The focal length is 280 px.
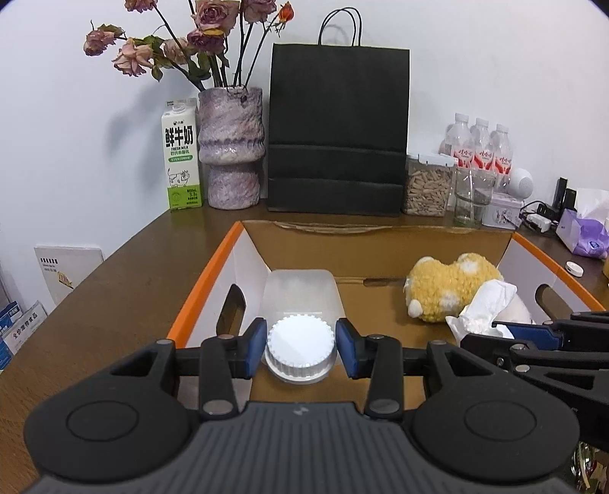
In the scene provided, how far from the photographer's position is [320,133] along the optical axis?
0.481m

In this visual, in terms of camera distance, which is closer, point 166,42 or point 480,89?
point 166,42

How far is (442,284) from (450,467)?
0.704 ft

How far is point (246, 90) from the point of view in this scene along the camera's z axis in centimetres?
44.2

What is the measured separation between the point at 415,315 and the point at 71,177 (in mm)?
949

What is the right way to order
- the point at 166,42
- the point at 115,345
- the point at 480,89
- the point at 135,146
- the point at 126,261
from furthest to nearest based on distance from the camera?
the point at 135,146, the point at 480,89, the point at 166,42, the point at 126,261, the point at 115,345

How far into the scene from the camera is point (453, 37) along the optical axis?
0.443m

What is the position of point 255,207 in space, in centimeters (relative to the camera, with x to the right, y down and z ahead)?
(-9.5, -9.5, 56.6)

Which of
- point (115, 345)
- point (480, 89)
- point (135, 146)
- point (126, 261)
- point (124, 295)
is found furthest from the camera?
point (135, 146)

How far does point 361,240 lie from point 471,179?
15.09 inches

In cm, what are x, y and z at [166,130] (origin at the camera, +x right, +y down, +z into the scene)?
(-27.4, -24.9, 48.7)

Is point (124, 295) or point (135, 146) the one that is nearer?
point (124, 295)

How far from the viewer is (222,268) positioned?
212mm

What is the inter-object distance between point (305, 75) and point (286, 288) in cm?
40.7

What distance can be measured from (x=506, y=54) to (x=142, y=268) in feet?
2.937

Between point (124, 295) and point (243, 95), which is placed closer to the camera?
point (124, 295)

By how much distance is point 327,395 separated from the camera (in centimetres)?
18.4

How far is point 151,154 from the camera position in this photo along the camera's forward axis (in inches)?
24.05

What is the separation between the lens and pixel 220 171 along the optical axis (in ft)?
1.703

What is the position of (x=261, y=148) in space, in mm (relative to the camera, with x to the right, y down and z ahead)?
(-80, -205, 523)

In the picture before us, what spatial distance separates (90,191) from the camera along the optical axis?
2.150 feet

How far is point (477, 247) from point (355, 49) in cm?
39.5

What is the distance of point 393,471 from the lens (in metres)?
0.039
